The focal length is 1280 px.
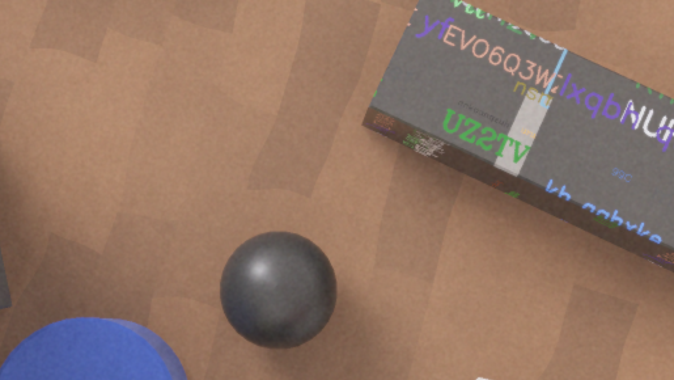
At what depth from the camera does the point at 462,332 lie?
0.454 meters

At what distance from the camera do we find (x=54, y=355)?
1.287 feet

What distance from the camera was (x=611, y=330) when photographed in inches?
17.98

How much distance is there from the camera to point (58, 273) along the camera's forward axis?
451 mm

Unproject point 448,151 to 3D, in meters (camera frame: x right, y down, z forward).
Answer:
(0.037, -0.013, 0.432)

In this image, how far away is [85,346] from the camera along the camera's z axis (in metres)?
0.393

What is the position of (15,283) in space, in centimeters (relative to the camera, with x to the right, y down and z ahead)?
(-11.4, 3.3, 45.0)

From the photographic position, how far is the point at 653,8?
1.541 ft

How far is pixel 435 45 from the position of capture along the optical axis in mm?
424

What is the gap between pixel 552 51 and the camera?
42.5 centimetres

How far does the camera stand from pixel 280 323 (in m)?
0.416
